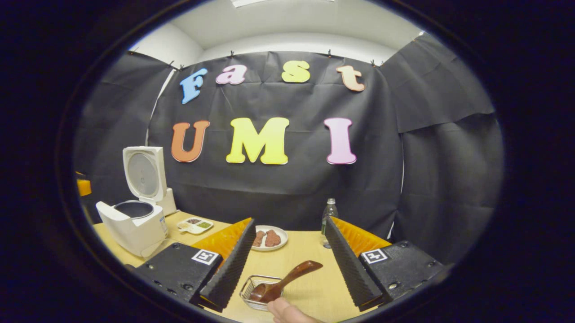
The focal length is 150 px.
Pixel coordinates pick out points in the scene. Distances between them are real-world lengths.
Can you measure the point at x=285, y=122 to the point at x=365, y=95?
=> 0.566 meters
I'd like the distance from the camera to the point at x=340, y=237.
=> 0.098 meters
I'm wondering how far the point at x=191, y=99 is from the point at x=340, y=237.
=> 1.101 meters
How far are the point at x=222, y=183 and the point at x=230, y=216 from each other?
=> 0.215 meters
Say the depth of the point at x=182, y=206.
=> 0.680 meters
What depth would a depth sensor at the camera report for the point at x=285, y=122?
=> 0.762 meters
